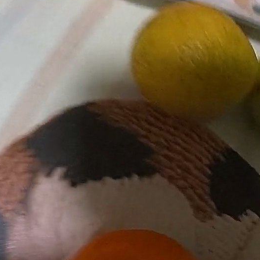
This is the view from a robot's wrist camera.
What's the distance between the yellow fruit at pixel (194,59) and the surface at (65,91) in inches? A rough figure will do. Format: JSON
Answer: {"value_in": 3}
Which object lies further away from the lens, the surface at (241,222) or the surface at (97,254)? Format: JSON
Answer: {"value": "surface at (241,222)"}
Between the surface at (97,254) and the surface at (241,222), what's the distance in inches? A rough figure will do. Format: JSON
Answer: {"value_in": 3}
